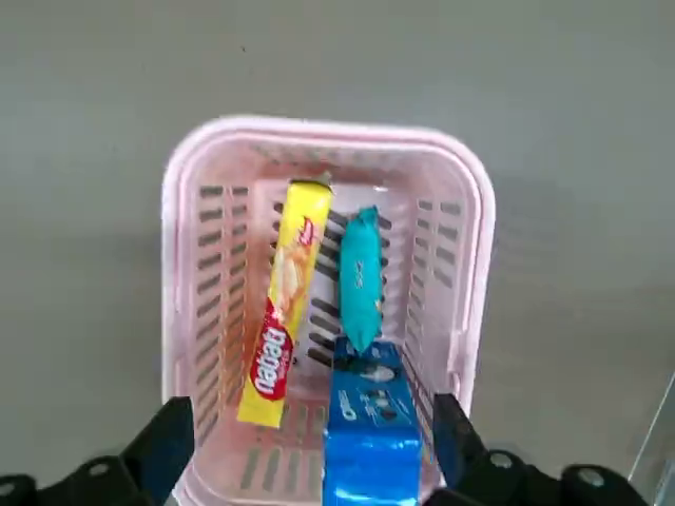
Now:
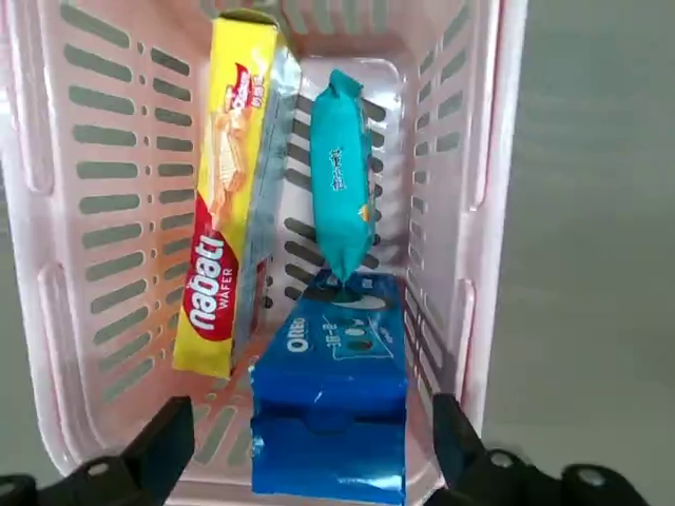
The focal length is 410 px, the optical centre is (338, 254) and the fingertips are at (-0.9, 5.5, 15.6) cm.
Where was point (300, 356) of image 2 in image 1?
[354, 424]
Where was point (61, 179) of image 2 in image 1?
[191, 299]
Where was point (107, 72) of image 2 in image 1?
[213, 217]
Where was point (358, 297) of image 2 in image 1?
[373, 367]
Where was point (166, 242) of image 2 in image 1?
[229, 323]
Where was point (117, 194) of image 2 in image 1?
[211, 298]
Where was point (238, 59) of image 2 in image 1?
[305, 213]
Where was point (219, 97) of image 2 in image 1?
[291, 237]
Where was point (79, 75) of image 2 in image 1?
[203, 227]
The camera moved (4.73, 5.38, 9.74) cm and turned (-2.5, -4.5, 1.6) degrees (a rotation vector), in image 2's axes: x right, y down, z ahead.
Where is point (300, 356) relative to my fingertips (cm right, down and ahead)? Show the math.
Same point in image 1: (354, 424)
Lens distortion: small
With the camera's turn undone = (354, 424) rotated by (2.5, 4.5, -1.6) degrees = (390, 403)
Parallax in x = 390 - 300 = 90 px
Pixels from centre = 390 - 338 = 52 px
Depth = (focal length * move right - pixels from centre * move ahead) / parallax = (410 * 4.73 - 52 * 9.74) / 90 = (1939.3 - 506.48) / 90 = 1432.82 / 90 = 15.9 cm
Right of the camera = (x - centre x) * depth / focal length = (300 - 338) * 15.9 / 410 = -1.5 cm
Down from the camera = (y - centre y) * depth / focal length = (356 - 254) * 15.9 / 410 = 4.0 cm
Offset = (right, down, depth) - fingertips = (-1.5, 4.0, 15.9) - (-0.9, 5.5, 15.6) = (-0.6, -1.5, 0.3) cm
Between the fingers? maybe
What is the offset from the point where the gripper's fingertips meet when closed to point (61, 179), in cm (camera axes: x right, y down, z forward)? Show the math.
Same point in image 1: (191, 299)
Lens distortion: small
With the camera's turn undone = (191, 299) rotated by (2.5, 4.5, -1.6) degrees = (228, 284)
Parallax in x = 228 - 61 = 167 px
Pixels from centre = 228 - 338 = -110 px
Depth = (focal length * move right - pixels from centre * move ahead) / parallax = (410 * 4.73 - (-110) * 9.74) / 167 = (1939.3 - (-1071.4)) / 167 = 3010.7 / 167 = 18.0 cm
Right of the camera = (x - centre x) * depth / focal length = (61 - 338) * 18.0 / 410 = -12.2 cm
Down from the camera = (y - centre y) * depth / focal length = (179 - 254) * 18.0 / 410 = -3.3 cm
Offset = (right, down, depth) - fingertips = (-12.2, -3.3, 18.0) - (-0.9, 5.5, 15.6) = (-11.3, -8.8, 2.4) cm
Between the fingers? no
